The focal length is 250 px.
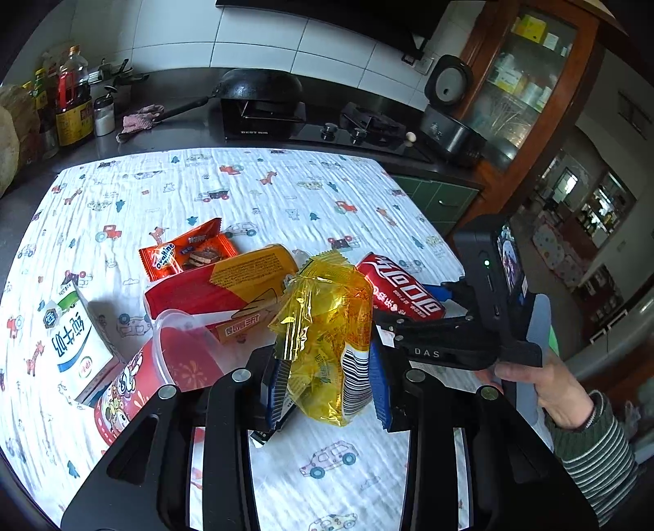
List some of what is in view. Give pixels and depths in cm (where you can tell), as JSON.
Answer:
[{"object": "red cup", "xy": [139, 380], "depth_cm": 9.7}, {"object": "milk carton", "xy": [74, 339]}, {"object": "crumpled yellow wrapper", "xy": [327, 327], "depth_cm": 11.2}, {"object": "orange snack wrapper", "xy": [188, 253], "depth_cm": 24.8}, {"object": "can", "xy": [401, 286], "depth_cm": 25.2}]

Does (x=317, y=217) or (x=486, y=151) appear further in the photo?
(x=486, y=151)

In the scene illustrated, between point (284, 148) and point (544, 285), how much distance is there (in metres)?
3.386

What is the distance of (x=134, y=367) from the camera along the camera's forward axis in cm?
10.3

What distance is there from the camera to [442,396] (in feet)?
0.206

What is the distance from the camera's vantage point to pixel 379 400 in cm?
7.7

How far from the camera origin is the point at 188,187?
13.66 inches

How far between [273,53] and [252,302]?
993 mm

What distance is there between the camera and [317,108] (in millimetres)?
893

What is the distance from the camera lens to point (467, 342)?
0.535ft

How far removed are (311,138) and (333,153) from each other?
3.48 inches

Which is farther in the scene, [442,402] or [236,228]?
[236,228]

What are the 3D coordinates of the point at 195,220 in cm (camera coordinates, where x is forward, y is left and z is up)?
(30.7, 18.2, 5.9)

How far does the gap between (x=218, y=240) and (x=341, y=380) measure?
0.236m

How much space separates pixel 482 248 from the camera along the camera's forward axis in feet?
0.473

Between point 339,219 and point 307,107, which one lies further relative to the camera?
point 307,107

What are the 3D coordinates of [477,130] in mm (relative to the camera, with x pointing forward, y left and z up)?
(1044, -793, 717)

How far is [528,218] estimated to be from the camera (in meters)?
3.780
